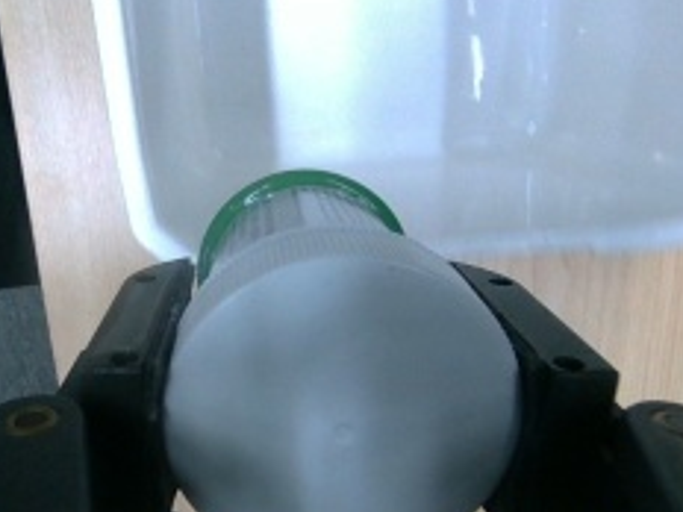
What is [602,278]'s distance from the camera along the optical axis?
1.090 feet

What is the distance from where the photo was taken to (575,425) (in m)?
0.078

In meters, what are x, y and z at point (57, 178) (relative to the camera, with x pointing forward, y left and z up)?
(0.277, 0.129, 0.036)

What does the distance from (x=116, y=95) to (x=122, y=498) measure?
216mm

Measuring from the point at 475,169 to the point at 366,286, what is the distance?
0.240m

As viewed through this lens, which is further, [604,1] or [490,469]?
[604,1]

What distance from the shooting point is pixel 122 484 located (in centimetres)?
7.4

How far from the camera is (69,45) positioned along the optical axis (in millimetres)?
262

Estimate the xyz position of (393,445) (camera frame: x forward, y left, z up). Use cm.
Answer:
(7.7, -0.6, -2.3)

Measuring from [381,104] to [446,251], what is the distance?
75mm

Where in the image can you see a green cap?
(301, 183)

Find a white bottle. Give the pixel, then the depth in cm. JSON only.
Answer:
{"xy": [342, 416], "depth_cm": 7.5}

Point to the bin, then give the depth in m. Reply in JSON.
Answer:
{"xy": [510, 110], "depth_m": 0.299}

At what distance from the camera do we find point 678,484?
0.212 feet

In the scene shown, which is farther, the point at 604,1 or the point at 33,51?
the point at 604,1

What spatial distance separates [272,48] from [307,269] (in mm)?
222

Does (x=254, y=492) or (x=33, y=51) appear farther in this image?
(x=33, y=51)

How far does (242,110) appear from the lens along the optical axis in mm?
279

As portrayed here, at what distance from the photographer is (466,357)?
0.077 m

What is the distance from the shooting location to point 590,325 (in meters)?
0.339
